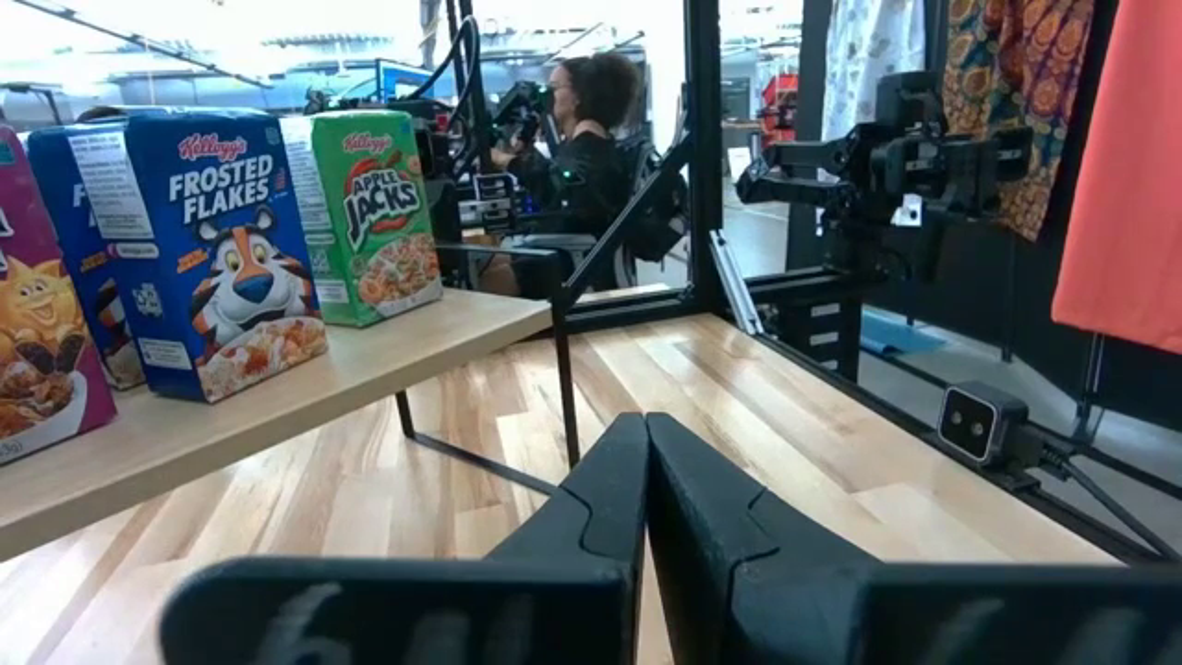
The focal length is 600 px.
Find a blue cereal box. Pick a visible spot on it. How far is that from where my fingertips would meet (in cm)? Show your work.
Where the fingertips would meet: pixel (650, 441), depth ≈ 11.0 cm
Blue cereal box: pixel (187, 176), depth ≈ 26.3 cm
Ahead = object depth - fingertip depth = 26.3 - 11.0 = 15.3 cm
Right of the fingertips ≈ -19.1 cm
Down from the fingertips ≈ -9.0 cm
Total distance = sqrt(ahead^2 + right^2 + down^2) = sqrt(15.3^2 + (-19.1)^2 + (-9.0)^2) = 26.1 cm
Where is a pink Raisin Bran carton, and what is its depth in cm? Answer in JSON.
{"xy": [56, 394], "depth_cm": 24.7}
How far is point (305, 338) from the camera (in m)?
0.318
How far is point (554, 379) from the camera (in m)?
0.657
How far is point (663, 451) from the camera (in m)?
0.087
